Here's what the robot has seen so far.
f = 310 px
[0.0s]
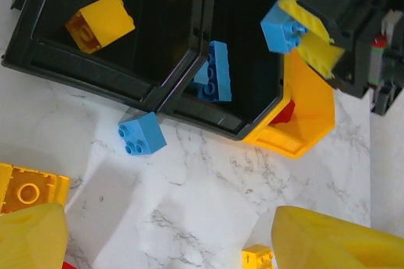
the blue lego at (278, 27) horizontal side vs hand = right
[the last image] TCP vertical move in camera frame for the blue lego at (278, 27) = up
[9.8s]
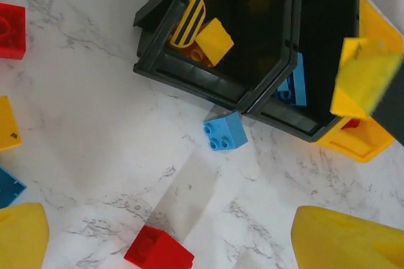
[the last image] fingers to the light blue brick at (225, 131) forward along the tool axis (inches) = 7.1
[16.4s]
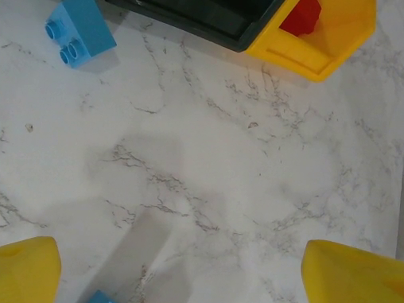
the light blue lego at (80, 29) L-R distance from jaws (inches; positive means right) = -2.2
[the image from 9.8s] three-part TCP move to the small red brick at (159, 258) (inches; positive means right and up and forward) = -0.3, -5.0, 3.2
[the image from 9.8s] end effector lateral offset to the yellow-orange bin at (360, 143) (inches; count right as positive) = 9.5
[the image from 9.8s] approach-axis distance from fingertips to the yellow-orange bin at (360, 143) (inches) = 10.3
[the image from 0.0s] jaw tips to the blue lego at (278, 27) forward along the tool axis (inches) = 7.4
